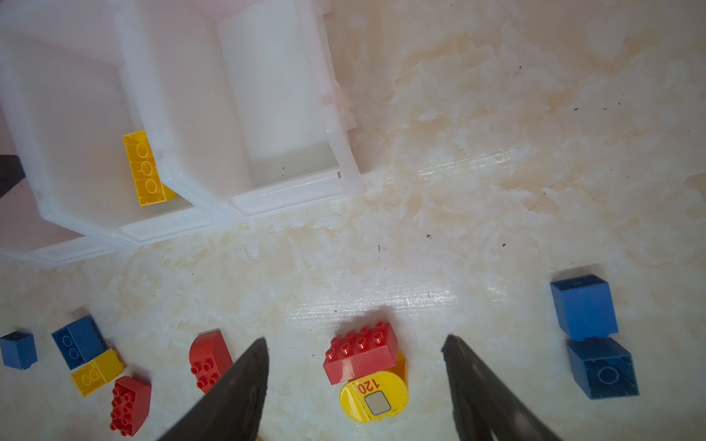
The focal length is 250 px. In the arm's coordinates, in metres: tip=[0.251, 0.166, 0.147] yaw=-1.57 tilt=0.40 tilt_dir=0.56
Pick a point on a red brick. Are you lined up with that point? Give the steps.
Red brick: pixel (360, 353)
Where the gripper would land: (385, 249)
Error right in the image ≈ -0.018 m
Error up in the image ≈ -0.079 m
Image right, in the arm's axes = (cos(yaw), sin(yaw)) = (cos(-1.57), sin(-1.57)) = (0.001, -1.000)
Image up, in the arm's axes = (-sin(yaw), cos(yaw)) = (1.000, 0.001)
Move = error right × image right + error up × image up = -0.018 × (0.001, -1.000) + (-0.079) × (1.000, 0.001) = (-0.079, 0.018) m
Goal = tip + move = (0.251, 0.166) + (-0.079, 0.018) = (0.172, 0.184) m
Length of the move = √((-0.079)² + 0.018²) = 0.081 m
Lined up (within 0.02 m)? 0.081 ≥ 0.02, so no
